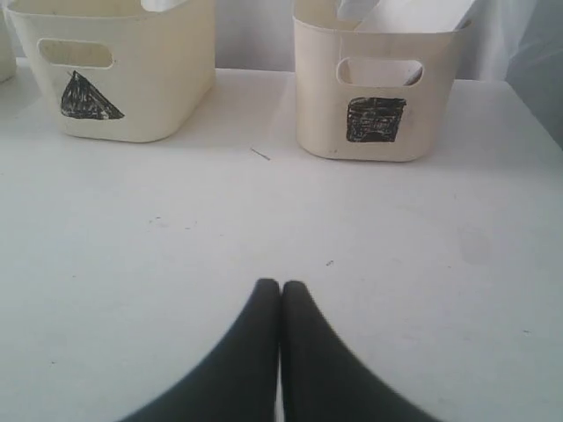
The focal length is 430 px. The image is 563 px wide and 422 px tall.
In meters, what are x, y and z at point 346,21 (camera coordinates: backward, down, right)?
(-0.622, -0.244, 0.094)

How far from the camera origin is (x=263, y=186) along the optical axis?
45.0cm

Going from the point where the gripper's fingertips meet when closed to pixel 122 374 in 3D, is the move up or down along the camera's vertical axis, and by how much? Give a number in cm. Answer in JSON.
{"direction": "down", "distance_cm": 8.4}

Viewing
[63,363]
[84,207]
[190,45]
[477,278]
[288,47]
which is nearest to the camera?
[63,363]

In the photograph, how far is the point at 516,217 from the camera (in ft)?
1.337

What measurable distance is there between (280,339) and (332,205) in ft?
1.086

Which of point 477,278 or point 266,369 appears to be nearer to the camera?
point 266,369

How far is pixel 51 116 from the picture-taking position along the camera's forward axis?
0.591 meters

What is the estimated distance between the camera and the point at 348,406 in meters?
0.062

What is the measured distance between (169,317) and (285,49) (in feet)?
1.854

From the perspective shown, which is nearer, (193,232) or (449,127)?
(193,232)

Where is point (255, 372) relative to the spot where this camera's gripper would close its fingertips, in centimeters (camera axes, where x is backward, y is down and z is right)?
(4.8, -0.2, -0.4)

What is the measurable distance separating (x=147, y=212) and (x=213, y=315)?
0.481ft

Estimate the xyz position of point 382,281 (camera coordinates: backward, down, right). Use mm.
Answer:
(-339, 70, 80)

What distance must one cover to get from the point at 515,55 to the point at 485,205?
404 millimetres

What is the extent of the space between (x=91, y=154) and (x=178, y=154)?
0.100 m

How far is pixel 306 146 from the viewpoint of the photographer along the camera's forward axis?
0.498 metres

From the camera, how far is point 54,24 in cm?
40.0

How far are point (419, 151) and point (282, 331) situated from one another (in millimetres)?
429

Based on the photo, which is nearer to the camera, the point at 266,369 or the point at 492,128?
the point at 266,369

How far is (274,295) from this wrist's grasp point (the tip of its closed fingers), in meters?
0.017

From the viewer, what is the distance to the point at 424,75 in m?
0.418

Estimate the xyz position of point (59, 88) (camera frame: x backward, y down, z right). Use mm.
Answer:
(-450, -107, -227)

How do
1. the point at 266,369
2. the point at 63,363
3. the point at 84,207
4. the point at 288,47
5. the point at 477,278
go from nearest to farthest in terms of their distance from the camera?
the point at 266,369, the point at 63,363, the point at 477,278, the point at 84,207, the point at 288,47

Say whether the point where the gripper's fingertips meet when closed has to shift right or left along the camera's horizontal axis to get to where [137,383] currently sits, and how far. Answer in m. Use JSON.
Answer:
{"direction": "left", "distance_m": 0.089}

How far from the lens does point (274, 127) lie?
1.838 feet

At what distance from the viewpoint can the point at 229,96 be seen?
64.0cm
